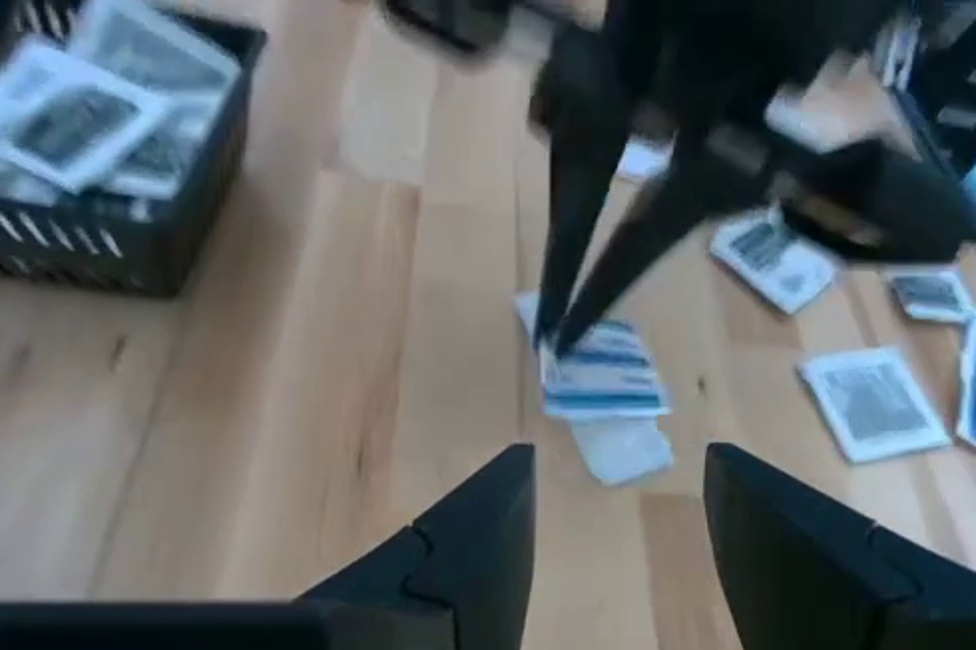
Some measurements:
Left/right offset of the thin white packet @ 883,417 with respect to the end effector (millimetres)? About 128 mm right, I think.
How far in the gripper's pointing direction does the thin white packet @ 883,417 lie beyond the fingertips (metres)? The thin white packet @ 883,417: 0.160 m.
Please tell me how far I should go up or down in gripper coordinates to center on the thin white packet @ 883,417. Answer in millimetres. It's 62 mm down in the gripper's frame.
